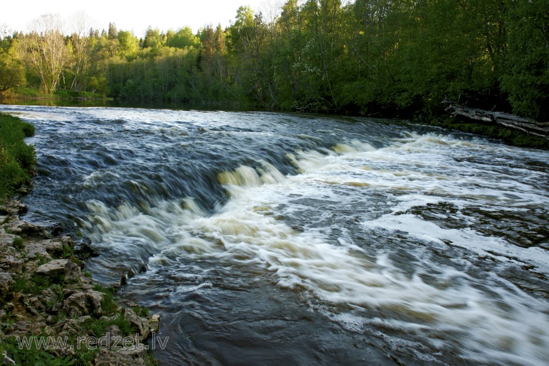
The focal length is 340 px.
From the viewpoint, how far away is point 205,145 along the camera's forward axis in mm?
11562

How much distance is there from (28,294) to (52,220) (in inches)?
98.7

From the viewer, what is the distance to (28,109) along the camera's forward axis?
21.1 metres

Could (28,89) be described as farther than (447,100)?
Yes

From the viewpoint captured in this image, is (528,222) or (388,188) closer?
(528,222)

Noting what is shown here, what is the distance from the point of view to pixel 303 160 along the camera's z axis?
38.1ft

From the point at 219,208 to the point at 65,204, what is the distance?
2.76m

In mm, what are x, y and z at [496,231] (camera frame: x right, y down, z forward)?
(3861, 840, 5926)

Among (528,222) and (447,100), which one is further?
(447,100)

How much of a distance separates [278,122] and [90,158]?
13.5 metres

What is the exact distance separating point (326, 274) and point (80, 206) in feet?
14.0

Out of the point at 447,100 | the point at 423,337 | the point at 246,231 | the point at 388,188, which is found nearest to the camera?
the point at 423,337

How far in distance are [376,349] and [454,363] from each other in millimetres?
661

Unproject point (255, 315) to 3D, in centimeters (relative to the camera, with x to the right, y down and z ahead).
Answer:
(-20, 136, 348)

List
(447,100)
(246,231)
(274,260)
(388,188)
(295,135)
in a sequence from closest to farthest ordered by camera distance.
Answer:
(274,260)
(246,231)
(388,188)
(295,135)
(447,100)

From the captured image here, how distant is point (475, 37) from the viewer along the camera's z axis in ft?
71.7

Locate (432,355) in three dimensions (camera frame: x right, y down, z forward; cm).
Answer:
(141, 154, 303)

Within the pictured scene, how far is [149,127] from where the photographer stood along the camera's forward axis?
15062 mm

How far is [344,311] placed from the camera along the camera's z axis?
3619 mm

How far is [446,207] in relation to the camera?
23.5 ft

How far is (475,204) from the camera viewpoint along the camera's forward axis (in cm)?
736

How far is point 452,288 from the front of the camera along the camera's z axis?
4152 millimetres

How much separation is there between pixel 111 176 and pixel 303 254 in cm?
480
